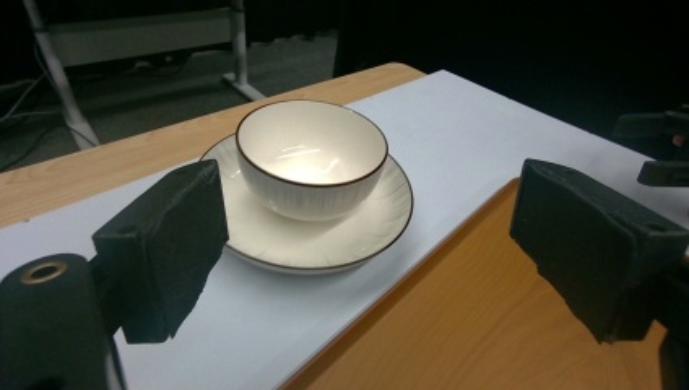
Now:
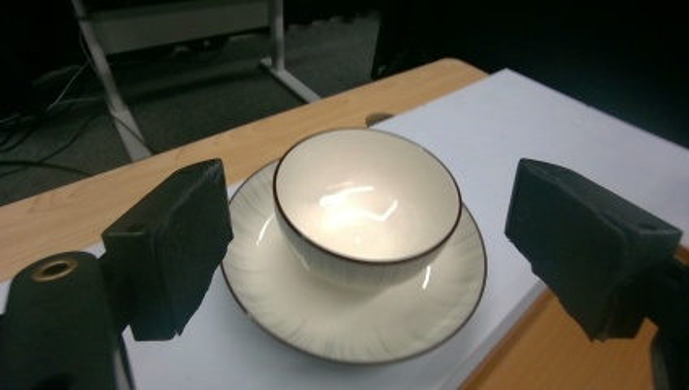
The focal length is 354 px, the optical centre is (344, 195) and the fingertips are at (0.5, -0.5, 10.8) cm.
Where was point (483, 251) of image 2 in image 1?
[410, 195]
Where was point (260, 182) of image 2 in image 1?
[225, 149]
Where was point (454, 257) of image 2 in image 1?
[387, 205]
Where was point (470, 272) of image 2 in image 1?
[400, 211]
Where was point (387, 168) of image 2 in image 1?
[331, 131]
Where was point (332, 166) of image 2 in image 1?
[286, 130]
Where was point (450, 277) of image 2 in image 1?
[385, 218]
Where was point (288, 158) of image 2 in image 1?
[248, 119]
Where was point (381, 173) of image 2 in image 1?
[326, 137]
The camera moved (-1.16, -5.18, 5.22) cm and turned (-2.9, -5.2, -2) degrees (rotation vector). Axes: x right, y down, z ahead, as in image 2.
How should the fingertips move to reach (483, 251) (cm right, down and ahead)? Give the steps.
Match in image 1: (410, 195)
Lens distortion: small
With the camera's turn undone = (410, 195) rotated by (2.9, 5.2, 2) degrees = (444, 180)
Disparity in y = 180 - 251 = -71 px
Pixels from centre = 180 - 195 = -15 px
Depth = (focal length * move down - pixels from centre * move ahead) / disparity = (354 * (-5.18) - (-15) * 5.22) / (-71) = (-1833.72 - (-78.3)) / (-71) = -1755.42 / (-71) = 24.7 cm
Right of the camera = (x - centre x) * depth / focal length = (483 - 344) * 24.7 / 354 = 9.7 cm
Down from the camera = (y - centre y) * depth / focal length = (251 - 195) * 24.7 / 354 = 3.9 cm
Offset = (right, down, depth) - fingertips = (9.7, 3.9, 24.7) - (0.5, -0.5, 10.8) = (9.2, 4.4, 13.9) cm
Would closing now pinch that exact spot? no
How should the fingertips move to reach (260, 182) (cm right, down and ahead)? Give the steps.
Match in image 1: (225, 149)
Lens distortion: small
With the camera's turn undone = (225, 149) rotated by (2.9, 5.2, 2) degrees = (261, 129)
Disparity in y = 129 - 182 = -53 px
Pixels from centre = 129 - 195 = -66 px
Depth = (focal length * move down - pixels from centre * move ahead) / disparity = (354 * (-5.18) - (-66) * 5.22) / (-53) = (-1833.72 - (-344.52)) / (-53) = -1489.2 / (-53) = 28.1 cm
Right of the camera = (x - centre x) * depth / focal length = (260 - 344) * 28.1 / 354 = -6.7 cm
Down from the camera = (y - centre y) * depth / focal length = (182 - 195) * 28.1 / 354 = -1.0 cm
Offset = (right, down, depth) - fingertips = (-6.7, -1.0, 28.1) - (0.5, -0.5, 10.8) = (-7.2, -0.5, 17.3) cm
Would closing now pinch that exact spot? no
